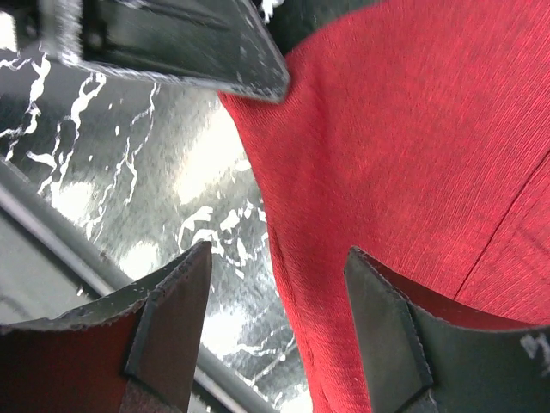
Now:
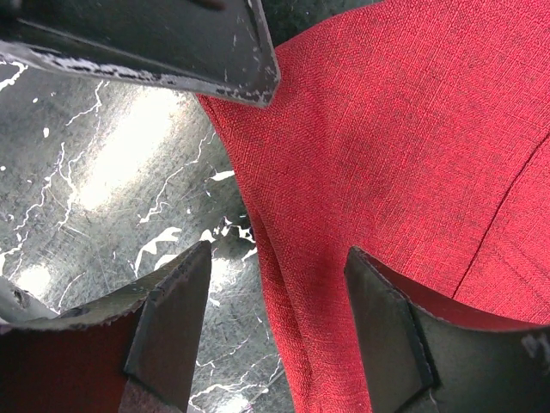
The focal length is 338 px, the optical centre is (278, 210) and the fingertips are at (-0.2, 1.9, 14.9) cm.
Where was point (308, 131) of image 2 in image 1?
[310, 124]
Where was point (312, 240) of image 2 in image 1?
[313, 224]
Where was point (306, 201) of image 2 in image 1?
[307, 188]
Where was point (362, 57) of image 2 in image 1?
[360, 55]
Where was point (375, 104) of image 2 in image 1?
[374, 99]
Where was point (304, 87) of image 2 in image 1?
[307, 84]
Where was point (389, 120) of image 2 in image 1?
[388, 114]
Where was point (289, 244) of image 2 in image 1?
[290, 227]
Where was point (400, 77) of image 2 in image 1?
[399, 72]
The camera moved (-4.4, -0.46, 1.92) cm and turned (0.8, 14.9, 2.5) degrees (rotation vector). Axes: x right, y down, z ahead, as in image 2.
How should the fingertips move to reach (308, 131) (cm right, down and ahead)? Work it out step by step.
In image 1: (310, 124)
Lens distortion: small
With the camera's turn undone = (310, 124) rotated by (-0.8, -14.9, -2.5) degrees = (218, 129)
Disparity in x = 218 − 308 = -90 px
Pixels from centre = 218 − 278 = -60 px
Depth = (focal length × move right − pixels from centre × move ahead) ÷ disparity = (338 × (-4.4) − (-60) × 1.92) ÷ (-90) = (-1487.2 − (-115.2)) ÷ (-90) = -1372 ÷ (-90) = 15.2 cm
Right of the camera = (x − centre x) × depth ÷ focal length = (308 − 278) × 15.2 ÷ 338 = 1.3 cm
Down from the camera = (y − centre y) × depth ÷ focal length = (131 − 210) × 15.2 ÷ 338 = -3.6 cm
From the fingertips = (right, down, depth) − fingertips = (1.3, -3.6, 15.2) − (-0.2, 1.9, 14.9) = (1.5, -5.5, 0.3) cm
Between the fingers? no
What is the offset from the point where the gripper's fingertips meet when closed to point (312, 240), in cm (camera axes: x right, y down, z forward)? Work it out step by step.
In image 1: (313, 224)
Lens distortion: small
With the camera's turn undone = (313, 224) rotated by (-0.8, -14.9, -2.5) degrees = (225, 229)
Disparity in x = 225 − 312 = -87 px
Pixels from centre = 225 − 278 = -53 px
Depth = (focal length × move right − pixels from centre × move ahead) ÷ disparity = (338 × (-4.4) − (-53) × 1.92) ÷ (-87) = (-1487.2 − (-101.76)) ÷ (-87) = -1385.44 ÷ (-87) = 15.9 cm
Right of the camera = (x − centre x) × depth ÷ focal length = (312 − 278) × 15.9 ÷ 338 = 1.6 cm
Down from the camera = (y − centre y) × depth ÷ focal length = (240 − 210) × 15.9 ÷ 338 = 1.4 cm
From the fingertips = (right, down, depth) − fingertips = (1.6, 1.4, 15.9) − (-0.2, 1.9, 14.9) = (1.8, -0.5, 1.0) cm
Between the fingers? maybe
